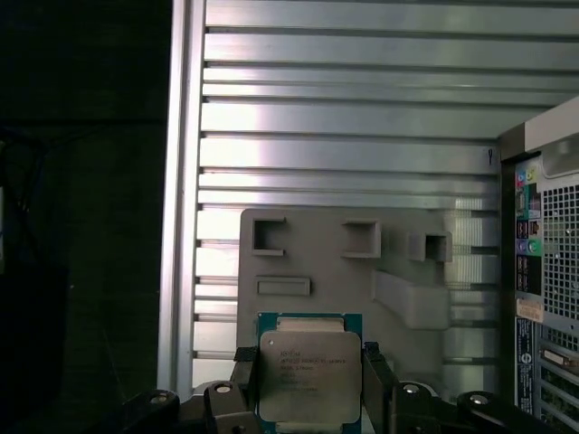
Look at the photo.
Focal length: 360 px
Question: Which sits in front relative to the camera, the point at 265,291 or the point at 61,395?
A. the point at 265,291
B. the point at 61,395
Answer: A.

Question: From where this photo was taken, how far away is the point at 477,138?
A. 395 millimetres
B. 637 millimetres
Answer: A.

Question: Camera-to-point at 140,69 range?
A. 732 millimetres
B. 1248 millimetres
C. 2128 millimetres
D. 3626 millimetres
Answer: B.

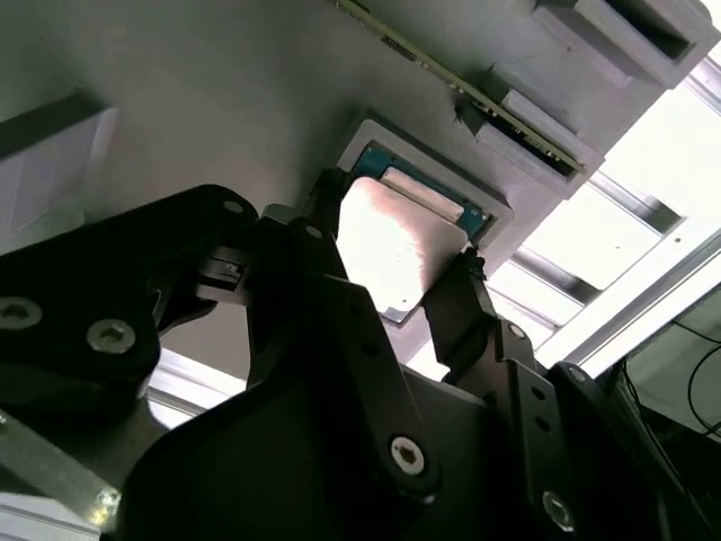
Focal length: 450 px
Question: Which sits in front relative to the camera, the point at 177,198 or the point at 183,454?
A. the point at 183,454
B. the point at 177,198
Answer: A.

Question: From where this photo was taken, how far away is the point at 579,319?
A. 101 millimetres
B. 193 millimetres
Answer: B.

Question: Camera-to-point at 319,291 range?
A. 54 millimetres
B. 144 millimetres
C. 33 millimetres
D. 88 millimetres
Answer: D.

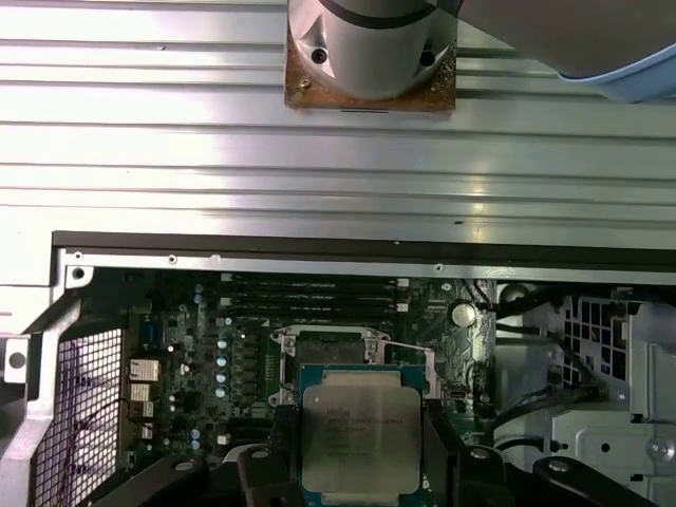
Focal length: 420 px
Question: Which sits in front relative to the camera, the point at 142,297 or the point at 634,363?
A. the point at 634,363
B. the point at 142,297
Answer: A.

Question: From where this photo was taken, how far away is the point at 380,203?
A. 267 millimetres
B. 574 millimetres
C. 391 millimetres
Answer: C.

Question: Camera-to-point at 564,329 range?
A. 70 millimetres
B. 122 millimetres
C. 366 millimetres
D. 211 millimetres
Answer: C.

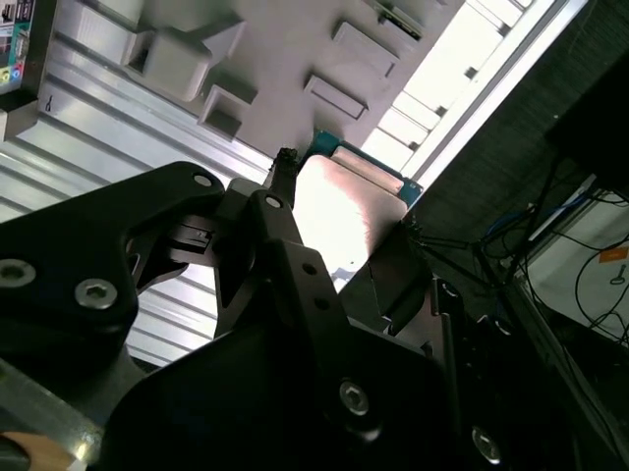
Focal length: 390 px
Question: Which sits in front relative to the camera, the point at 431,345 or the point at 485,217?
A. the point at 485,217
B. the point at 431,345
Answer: B.

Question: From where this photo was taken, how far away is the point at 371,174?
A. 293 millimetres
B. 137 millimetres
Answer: B.

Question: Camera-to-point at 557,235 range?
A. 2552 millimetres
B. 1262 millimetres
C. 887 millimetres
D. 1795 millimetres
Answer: B.

